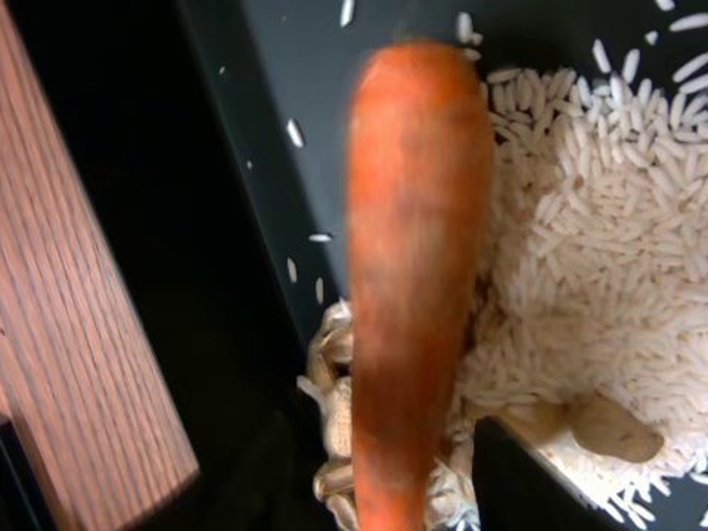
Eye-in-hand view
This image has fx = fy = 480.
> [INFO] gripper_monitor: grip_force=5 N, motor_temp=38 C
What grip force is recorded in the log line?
The recorded grip force is 5 N.
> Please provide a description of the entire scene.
A slightly blurred orange carrot occupies the middle of the view, with a pale, papery item resembling garlic partly hidden behind it. A heap of white rice covers much of the right side, and loose grains are scattered across the dark surface. A reddish-brown surface with a wood-grain pattern is visible on the left, and dark shapes appear along the lower edge.
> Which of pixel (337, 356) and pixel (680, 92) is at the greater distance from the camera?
pixel (337, 356)
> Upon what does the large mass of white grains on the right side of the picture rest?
The white grains rest on a dark, smooth surface.
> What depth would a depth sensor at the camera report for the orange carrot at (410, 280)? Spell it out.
nine centimetres
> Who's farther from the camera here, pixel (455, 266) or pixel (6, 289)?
pixel (6, 289)
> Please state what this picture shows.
The picture shows a close view of an orange carrot above a dark surface with scattered white rice and a pale bulb that resembles garlic.
